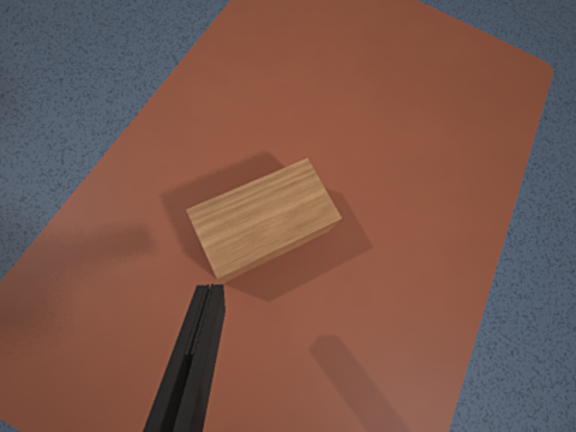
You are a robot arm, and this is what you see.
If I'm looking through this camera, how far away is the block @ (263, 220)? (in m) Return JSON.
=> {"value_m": 0.170}
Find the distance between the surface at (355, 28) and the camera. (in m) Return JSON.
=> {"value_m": 0.260}
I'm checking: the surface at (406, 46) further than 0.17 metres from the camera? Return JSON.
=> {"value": true}
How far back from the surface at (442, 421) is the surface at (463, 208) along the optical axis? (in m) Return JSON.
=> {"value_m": 0.042}
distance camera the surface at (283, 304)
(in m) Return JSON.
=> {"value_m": 0.189}
